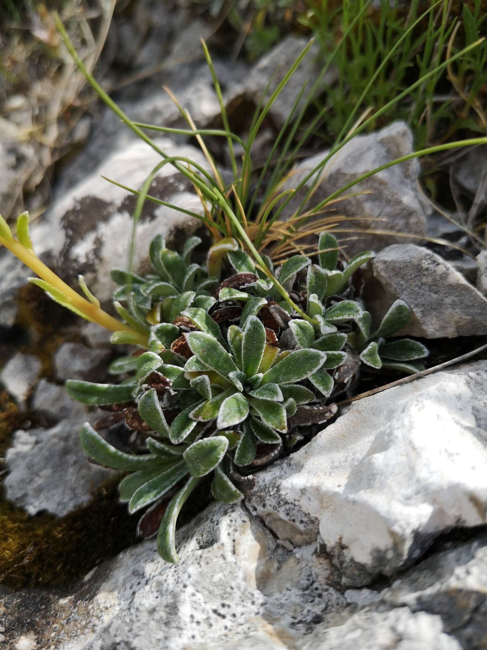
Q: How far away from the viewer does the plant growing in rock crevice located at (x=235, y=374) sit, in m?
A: 0.155
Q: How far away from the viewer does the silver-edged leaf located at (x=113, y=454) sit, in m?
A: 0.165
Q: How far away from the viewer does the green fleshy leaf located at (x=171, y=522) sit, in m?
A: 0.149
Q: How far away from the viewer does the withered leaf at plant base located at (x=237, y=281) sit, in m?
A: 0.168
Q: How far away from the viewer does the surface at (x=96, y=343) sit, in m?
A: 0.208
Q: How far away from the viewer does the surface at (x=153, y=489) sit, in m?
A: 0.158
